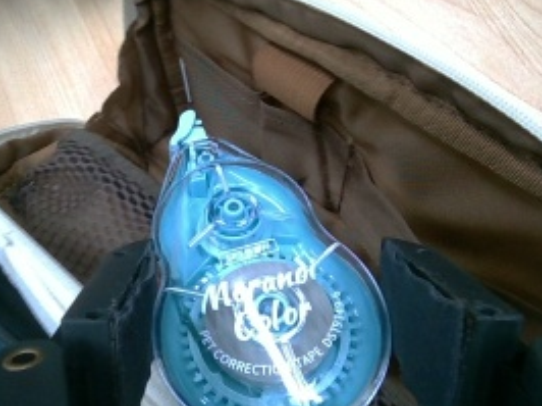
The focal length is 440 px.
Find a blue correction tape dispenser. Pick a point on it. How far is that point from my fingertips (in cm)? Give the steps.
Where the fingertips would meet: at (264, 264), depth ~ 11.2 cm
Blue correction tape dispenser: at (267, 309), depth ~ 8.3 cm
Forward = object depth - fingertip depth = 8.3 - 11.2 = -2.9 cm
Right of the fingertips ~ -0.2 cm
Down from the fingertips ~ 0.7 cm
Straight-line distance = sqrt(forward**2 + right**2 + down**2) = sqrt((-2.9)**2 + (-0.2)**2 + 0.7**2) = 3.0 cm
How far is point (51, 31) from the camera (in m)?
0.27
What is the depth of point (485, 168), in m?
0.11
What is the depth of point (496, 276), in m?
0.12
